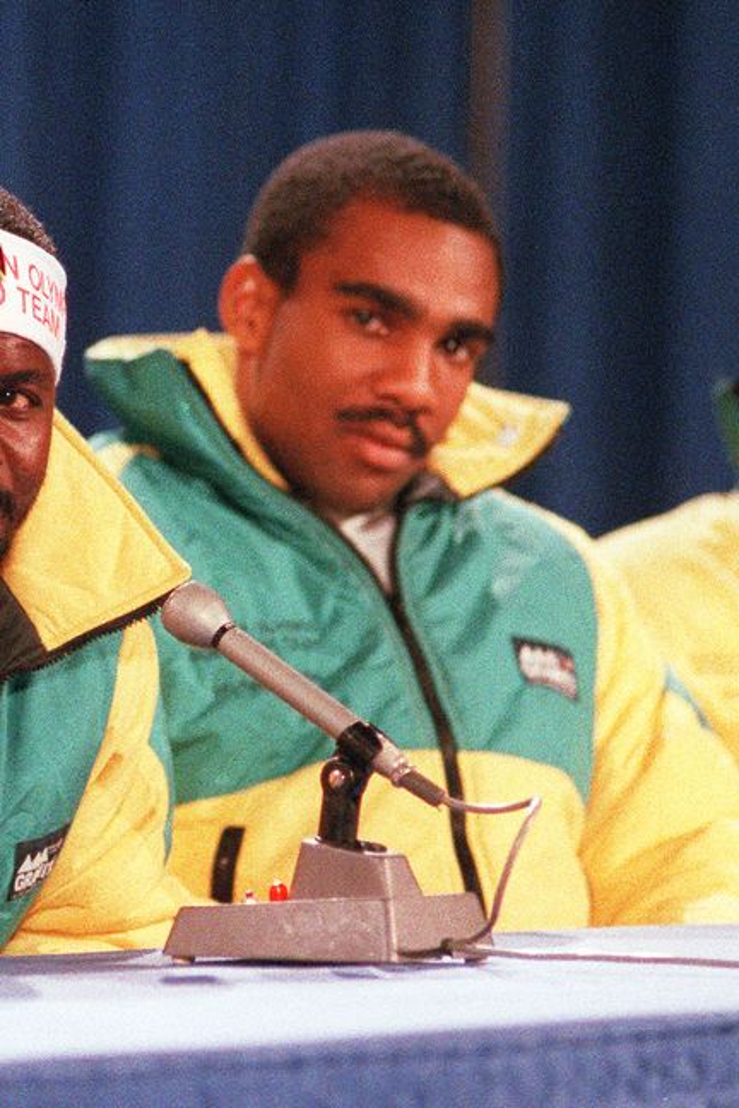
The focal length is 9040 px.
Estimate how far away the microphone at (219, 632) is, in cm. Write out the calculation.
Opposite edges: (162, 607), (449, 799)
Real size across the line of sight ≈ 18.2 cm
Size in pixels = √((449 − 162)² + (799 − 607)²) = 345 px
Distance from the camera = focal length × real size ÷ size in pixels = 9040 × 18.2 ÷ 345 = 476.9 cm
